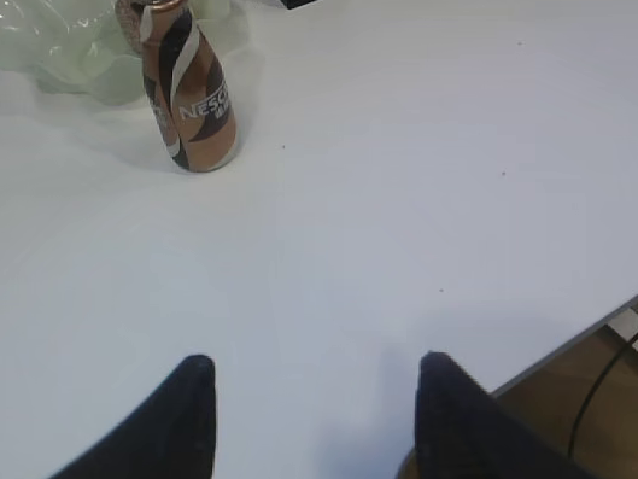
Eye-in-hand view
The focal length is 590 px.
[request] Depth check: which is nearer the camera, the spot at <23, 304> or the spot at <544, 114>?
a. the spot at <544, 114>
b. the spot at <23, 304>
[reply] b
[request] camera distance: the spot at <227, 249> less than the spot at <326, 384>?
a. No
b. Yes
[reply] a
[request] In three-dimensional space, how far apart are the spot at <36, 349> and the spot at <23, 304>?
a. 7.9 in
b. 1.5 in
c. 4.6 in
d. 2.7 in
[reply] b
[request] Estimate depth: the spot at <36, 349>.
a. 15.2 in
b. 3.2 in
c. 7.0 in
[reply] a
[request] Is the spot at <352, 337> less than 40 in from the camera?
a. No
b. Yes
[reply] b
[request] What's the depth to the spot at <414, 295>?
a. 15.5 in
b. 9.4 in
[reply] a
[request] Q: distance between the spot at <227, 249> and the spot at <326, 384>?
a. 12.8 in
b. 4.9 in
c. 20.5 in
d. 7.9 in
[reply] b
